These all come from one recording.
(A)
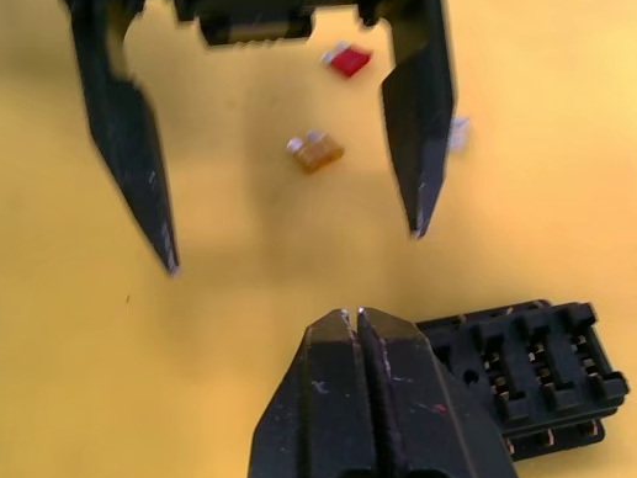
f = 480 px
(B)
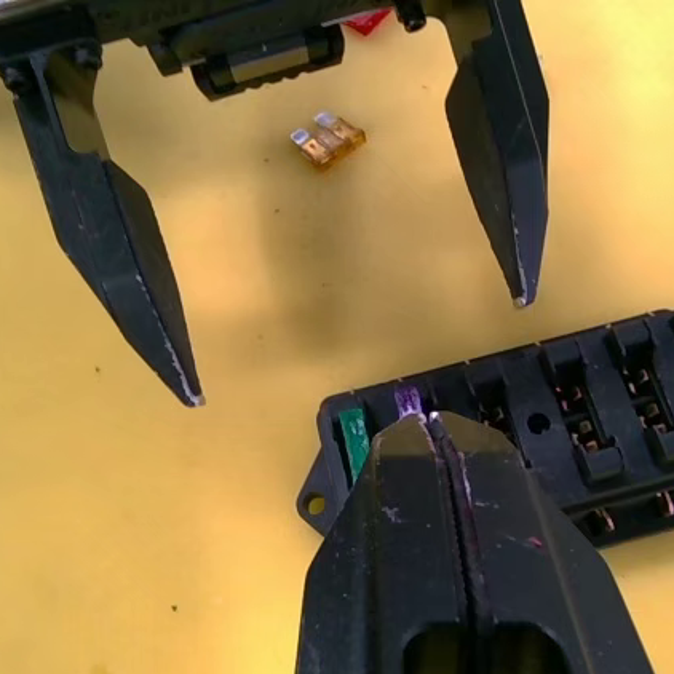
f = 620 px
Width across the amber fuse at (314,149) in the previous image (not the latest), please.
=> Roughly 19 mm
